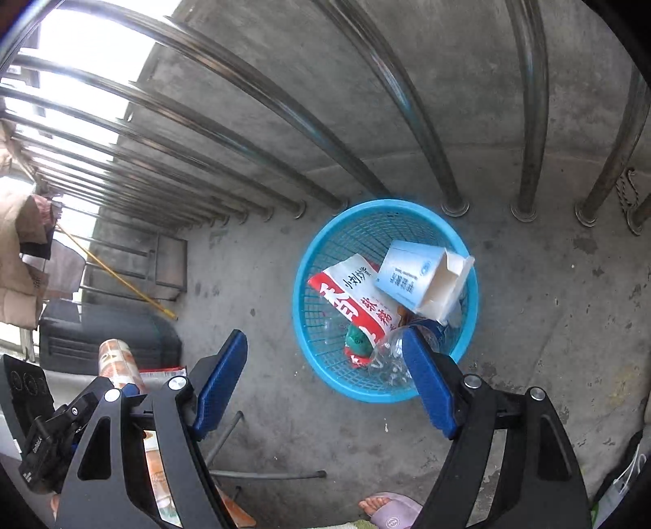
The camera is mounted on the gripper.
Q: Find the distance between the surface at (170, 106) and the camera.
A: roughly 26.9 cm
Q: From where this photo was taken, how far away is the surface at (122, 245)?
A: roughly 126.0 cm
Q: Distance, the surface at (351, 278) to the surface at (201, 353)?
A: roughly 91.9 cm
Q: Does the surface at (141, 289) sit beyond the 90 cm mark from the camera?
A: yes
